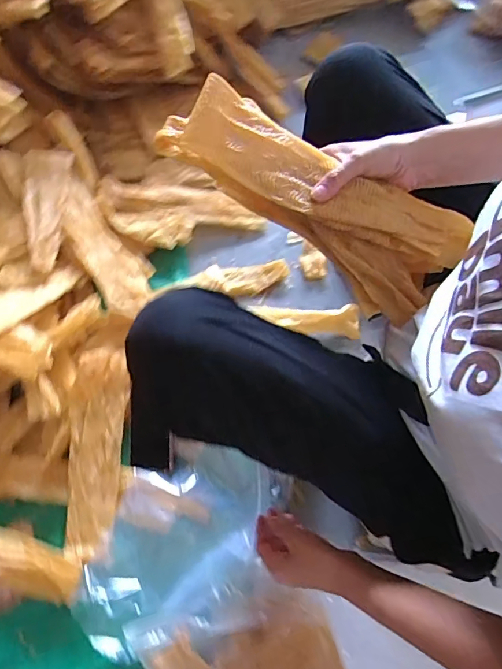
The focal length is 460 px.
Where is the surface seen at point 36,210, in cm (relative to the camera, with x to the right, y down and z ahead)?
(-38.8, -22.4, 83.1)

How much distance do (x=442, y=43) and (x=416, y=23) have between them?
3.24 inches

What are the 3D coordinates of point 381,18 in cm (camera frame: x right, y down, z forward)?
(33.1, -80.2, 116.7)

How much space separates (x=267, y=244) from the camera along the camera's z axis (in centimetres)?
95.1

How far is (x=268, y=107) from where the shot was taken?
107.6 centimetres

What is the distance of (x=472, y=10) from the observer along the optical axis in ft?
3.787

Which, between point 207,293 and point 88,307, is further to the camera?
point 88,307

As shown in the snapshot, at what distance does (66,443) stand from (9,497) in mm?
126

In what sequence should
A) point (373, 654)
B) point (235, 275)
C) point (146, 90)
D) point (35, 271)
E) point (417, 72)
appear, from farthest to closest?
point (417, 72)
point (146, 90)
point (235, 275)
point (35, 271)
point (373, 654)

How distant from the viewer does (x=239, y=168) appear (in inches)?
17.39

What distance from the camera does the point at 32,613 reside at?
69.2 cm

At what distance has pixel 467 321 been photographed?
1.047ft

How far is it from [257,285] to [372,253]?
0.452 meters

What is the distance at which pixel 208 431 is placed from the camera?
1.430ft

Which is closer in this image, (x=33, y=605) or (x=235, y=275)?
(x=33, y=605)

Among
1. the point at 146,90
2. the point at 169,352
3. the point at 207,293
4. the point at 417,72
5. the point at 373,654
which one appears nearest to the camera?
the point at 169,352

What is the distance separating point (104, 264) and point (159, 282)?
10.7cm

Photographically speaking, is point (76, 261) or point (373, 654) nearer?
point (373, 654)

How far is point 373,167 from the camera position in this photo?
17.89 inches

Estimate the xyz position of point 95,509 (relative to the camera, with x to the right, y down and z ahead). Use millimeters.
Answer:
(-244, 275, 724)

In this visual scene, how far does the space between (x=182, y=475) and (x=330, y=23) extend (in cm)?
114.6

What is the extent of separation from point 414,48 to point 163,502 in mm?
1213

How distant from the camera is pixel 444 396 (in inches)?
12.29
